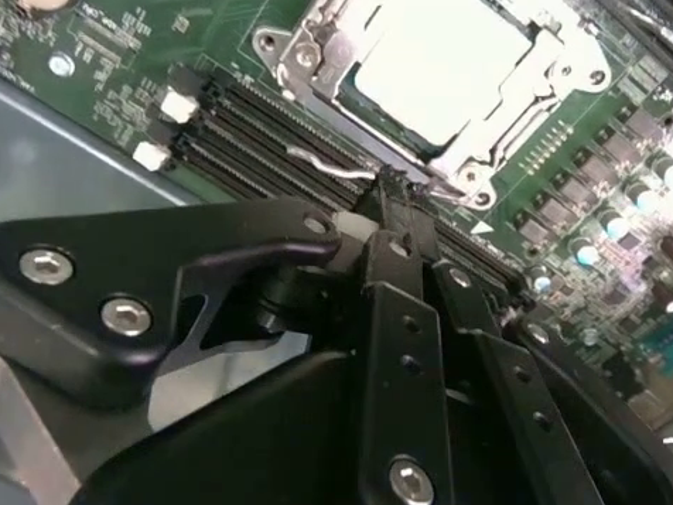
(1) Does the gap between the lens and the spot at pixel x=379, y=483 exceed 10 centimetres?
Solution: nope
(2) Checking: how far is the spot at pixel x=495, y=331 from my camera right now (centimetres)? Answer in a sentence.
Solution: The depth at the spot at pixel x=495, y=331 is 11.0 centimetres.
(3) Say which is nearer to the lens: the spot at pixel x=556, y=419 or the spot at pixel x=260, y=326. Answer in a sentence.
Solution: In this photo, of the spot at pixel x=556, y=419 and the spot at pixel x=260, y=326, the one closer to the camera is the spot at pixel x=556, y=419.
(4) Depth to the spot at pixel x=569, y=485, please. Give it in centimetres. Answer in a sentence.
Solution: Measured from the camera, the spot at pixel x=569, y=485 is 7.2 centimetres away.
